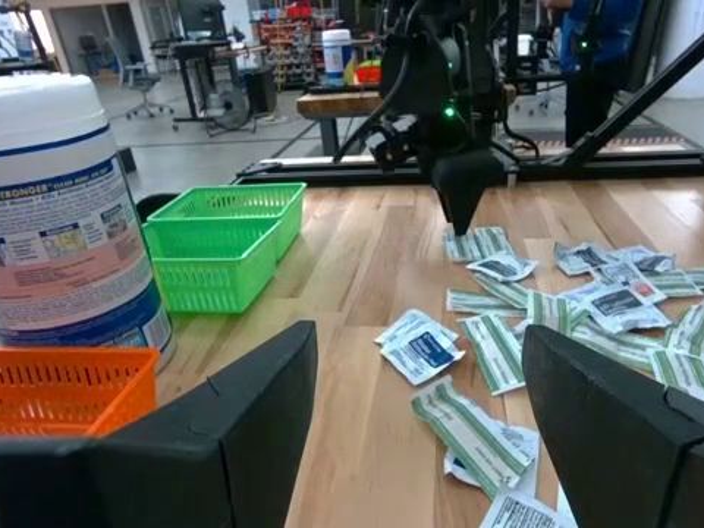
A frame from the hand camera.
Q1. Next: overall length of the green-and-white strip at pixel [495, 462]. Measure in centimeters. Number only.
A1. 9

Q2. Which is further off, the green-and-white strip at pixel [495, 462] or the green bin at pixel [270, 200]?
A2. green bin

